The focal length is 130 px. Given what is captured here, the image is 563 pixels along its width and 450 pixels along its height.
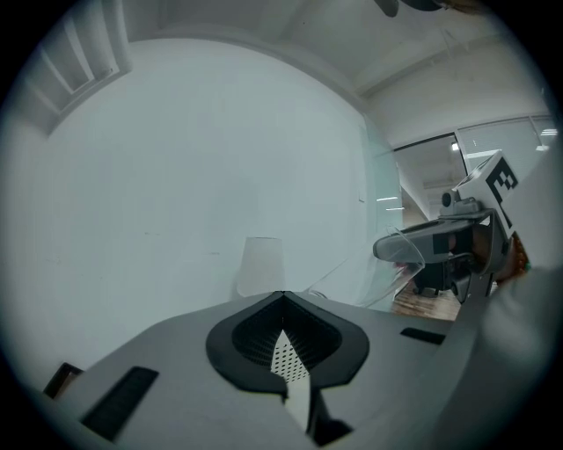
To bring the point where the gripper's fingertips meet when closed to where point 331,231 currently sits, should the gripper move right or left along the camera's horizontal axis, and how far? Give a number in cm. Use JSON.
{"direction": "right", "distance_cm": 30.7}

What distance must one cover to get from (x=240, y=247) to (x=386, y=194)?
1.43 metres

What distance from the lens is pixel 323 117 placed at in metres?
0.82

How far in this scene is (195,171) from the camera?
1.568 feet

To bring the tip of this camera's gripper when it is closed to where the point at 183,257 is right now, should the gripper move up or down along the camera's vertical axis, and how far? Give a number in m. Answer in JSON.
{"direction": "down", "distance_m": 0.078}

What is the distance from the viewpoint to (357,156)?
996 mm

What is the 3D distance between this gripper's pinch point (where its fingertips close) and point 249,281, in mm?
286

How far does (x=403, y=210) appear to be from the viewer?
133.9cm

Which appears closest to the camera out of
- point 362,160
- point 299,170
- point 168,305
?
point 168,305

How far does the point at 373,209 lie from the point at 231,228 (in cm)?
116.2

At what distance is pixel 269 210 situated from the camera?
627 millimetres

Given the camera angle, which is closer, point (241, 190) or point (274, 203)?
point (241, 190)

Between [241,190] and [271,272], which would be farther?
[241,190]

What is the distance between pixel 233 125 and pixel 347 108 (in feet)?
4.08

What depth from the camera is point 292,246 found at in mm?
680

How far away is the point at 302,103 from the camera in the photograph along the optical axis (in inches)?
29.07

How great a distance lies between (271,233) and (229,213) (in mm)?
215

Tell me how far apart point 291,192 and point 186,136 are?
1.872 ft

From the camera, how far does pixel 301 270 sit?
2.309 ft

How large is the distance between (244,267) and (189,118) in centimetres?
70.9

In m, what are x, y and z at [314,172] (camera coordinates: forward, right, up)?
(0.758, 0.199, 0.319)

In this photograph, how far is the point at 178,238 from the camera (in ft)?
1.47

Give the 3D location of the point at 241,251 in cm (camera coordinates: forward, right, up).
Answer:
(56.4, -17.6, -11.6)

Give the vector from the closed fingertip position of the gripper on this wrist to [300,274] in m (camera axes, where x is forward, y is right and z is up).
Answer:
(0.590, 0.096, -0.218)

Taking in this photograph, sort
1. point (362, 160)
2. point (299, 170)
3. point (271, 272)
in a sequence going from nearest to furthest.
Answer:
point (271, 272)
point (299, 170)
point (362, 160)

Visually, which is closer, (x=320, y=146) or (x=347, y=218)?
(x=320, y=146)

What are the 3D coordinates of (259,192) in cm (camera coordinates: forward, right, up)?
(60.4, -10.5, 15.2)
